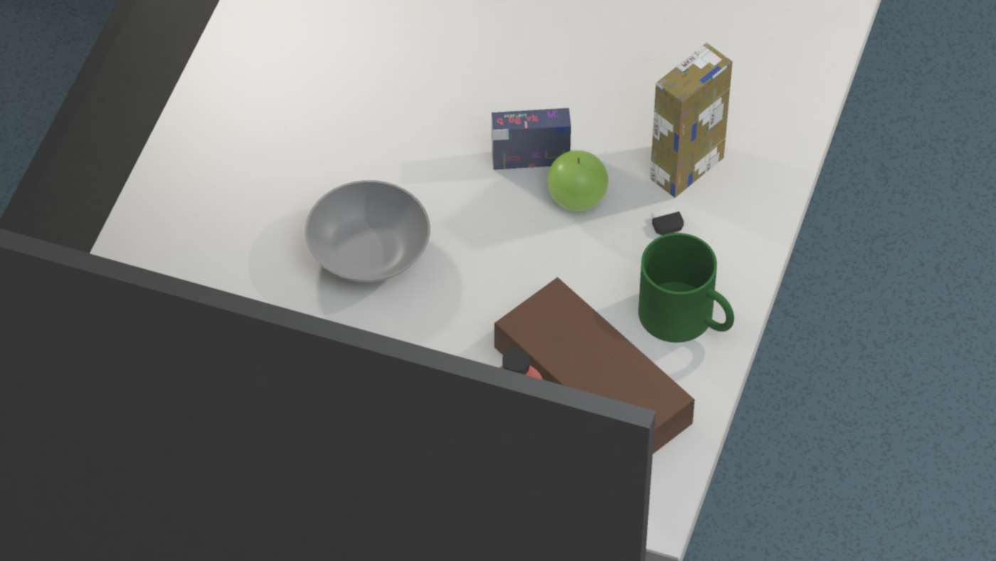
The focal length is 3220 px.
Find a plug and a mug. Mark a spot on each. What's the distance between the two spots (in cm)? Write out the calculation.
Plug: pixel (667, 221), depth: about 378.6 cm
Mug: pixel (680, 289), depth: about 373.9 cm
Offset across the image: about 8.0 cm
Depth offset = 378.6 - 373.9 = 4.7 cm
Distance = sqrt(offset across the image^2 + depth offset^2) = sqrt(8.0^2 + 4.7^2) = 9.3 cm
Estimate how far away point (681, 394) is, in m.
3.597
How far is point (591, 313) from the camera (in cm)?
366.2
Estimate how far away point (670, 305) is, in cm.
364.1
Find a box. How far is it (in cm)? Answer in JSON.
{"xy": [690, 119], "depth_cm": 372.2}
